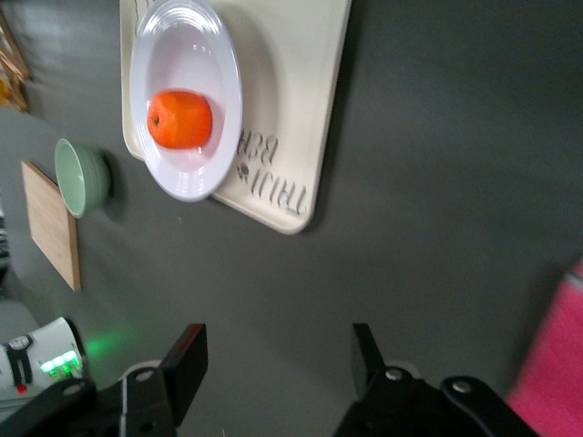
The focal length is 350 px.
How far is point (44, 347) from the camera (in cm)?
93.4
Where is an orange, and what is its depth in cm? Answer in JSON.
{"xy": [178, 113], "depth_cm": 37.4}
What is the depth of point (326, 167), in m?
0.322
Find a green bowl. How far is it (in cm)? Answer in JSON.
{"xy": [82, 168], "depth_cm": 58.0}
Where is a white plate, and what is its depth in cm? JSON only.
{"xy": [183, 47], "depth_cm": 42.2}
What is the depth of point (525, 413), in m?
0.235
